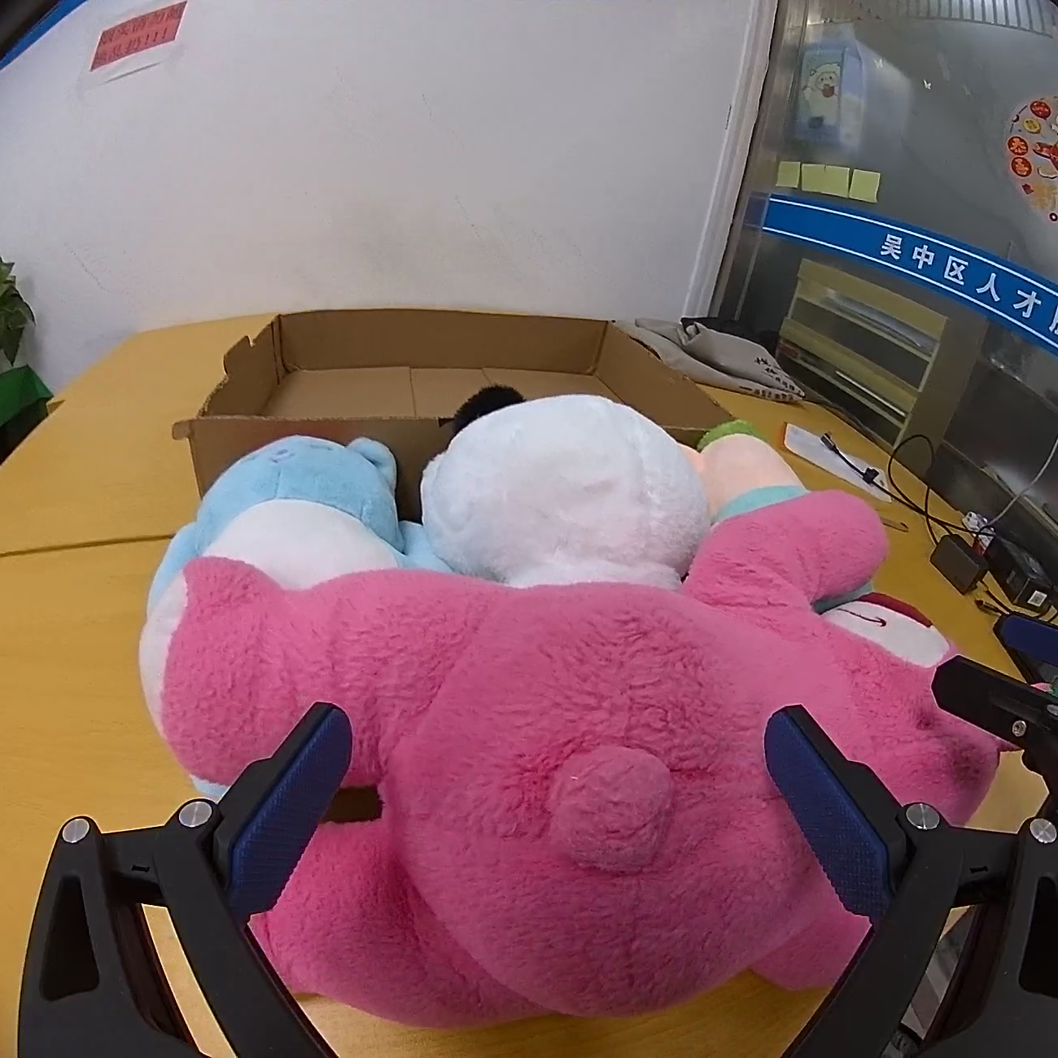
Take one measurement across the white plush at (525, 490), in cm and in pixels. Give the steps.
Actual span: about 13.9 cm
Edges: (421, 489), (704, 492)
Apparent span = sqrt((704 - 421)^2 + (492 - 489)^2) = 283 px
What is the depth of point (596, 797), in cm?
8.1
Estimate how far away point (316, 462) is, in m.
0.23
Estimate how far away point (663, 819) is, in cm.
8.5
